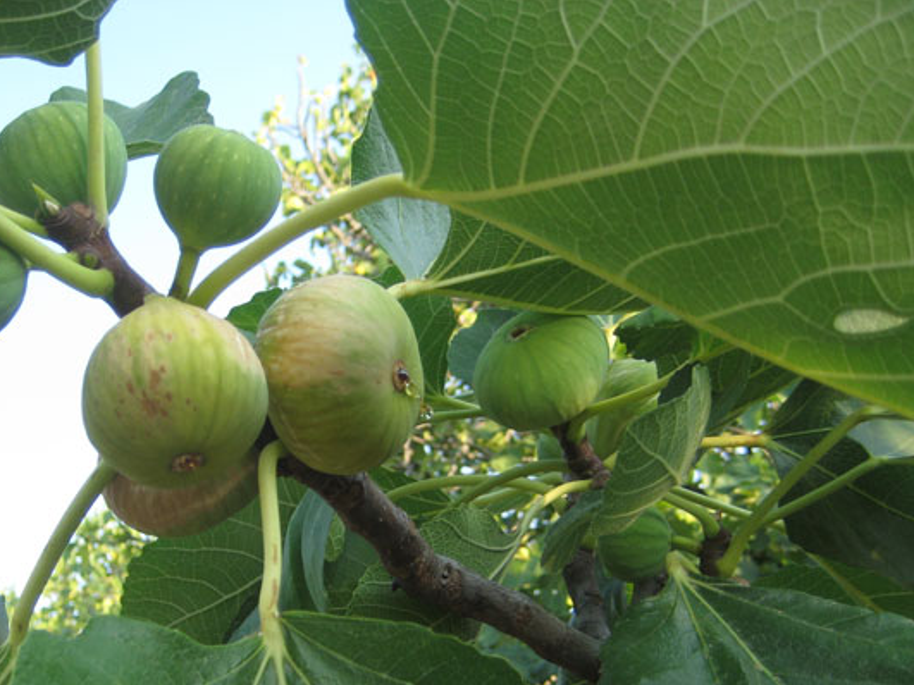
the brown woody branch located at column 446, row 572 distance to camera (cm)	40.7
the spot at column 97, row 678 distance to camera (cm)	32.9
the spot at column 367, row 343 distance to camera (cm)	33.5
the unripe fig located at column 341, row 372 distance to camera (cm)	33.4
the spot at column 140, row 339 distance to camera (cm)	32.4
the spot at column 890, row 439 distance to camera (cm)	53.8
